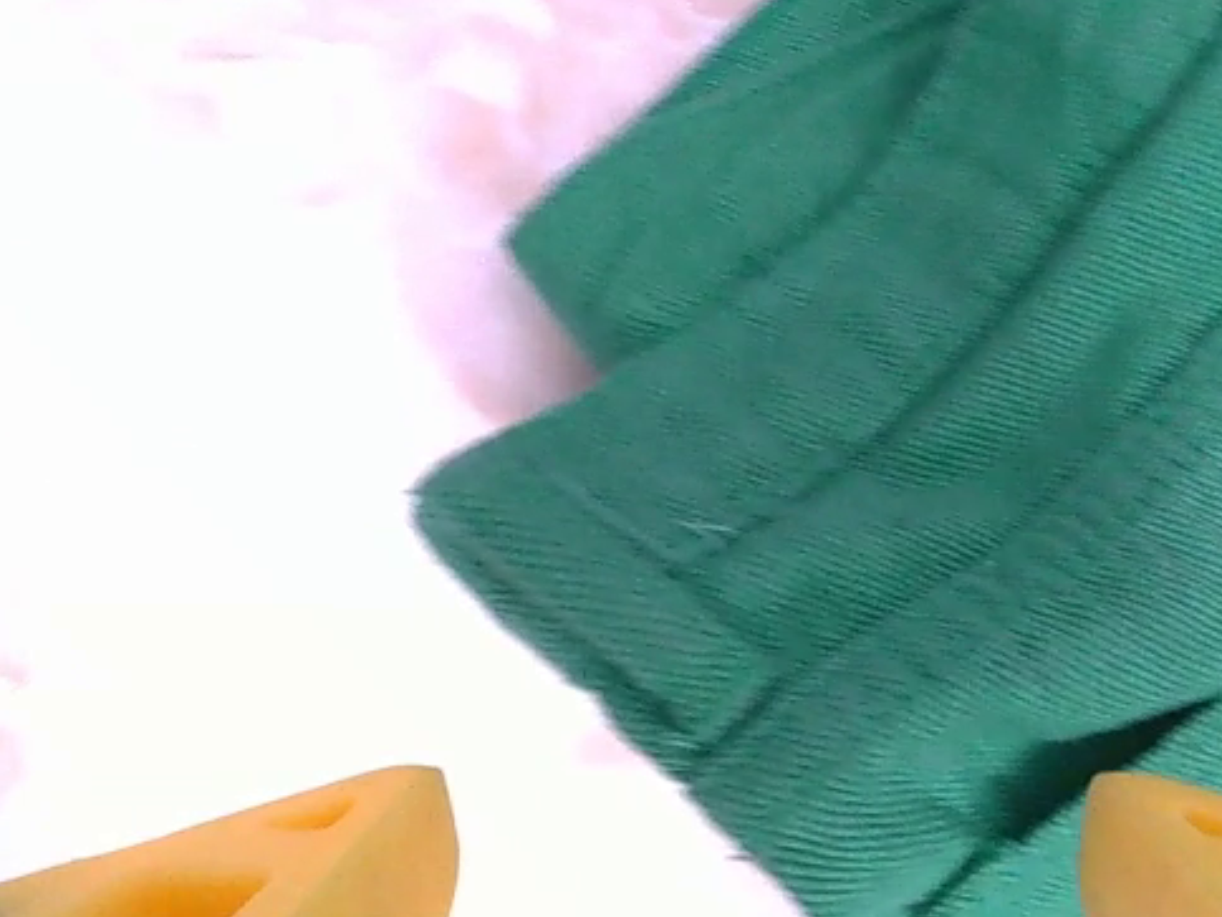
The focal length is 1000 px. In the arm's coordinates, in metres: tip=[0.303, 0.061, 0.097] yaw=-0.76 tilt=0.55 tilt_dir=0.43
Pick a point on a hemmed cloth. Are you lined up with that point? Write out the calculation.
Hemmed cloth: at (1056, 397)
Spot straight below the gripper: (717, 748)
Offset right in the picture ≈ 0.054 m
Offset up in the picture ≈ 0.046 m
Picture right, in the arm's axes = (cos(yaw), sin(yaw)) = (cos(-0.76), sin(-0.76)) = (0.725, -0.689)
Picture up, in the arm's axes = (-sin(yaw), cos(yaw)) = (0.689, 0.725)
Move = offset right × picture right + offset up × picture up = 0.054 × (0.725, -0.689) + 0.046 × (0.689, 0.725) = (0.071, -0.004) m
New position = tip + move = (0.303, 0.061) + (0.071, -0.004) = (0.374, 0.057) m
Distance to move = √(0.071² + (-0.004)²) = 0.071 m
Lined up (within 0.02 m)? 0.071 ≥ 0.02, so no
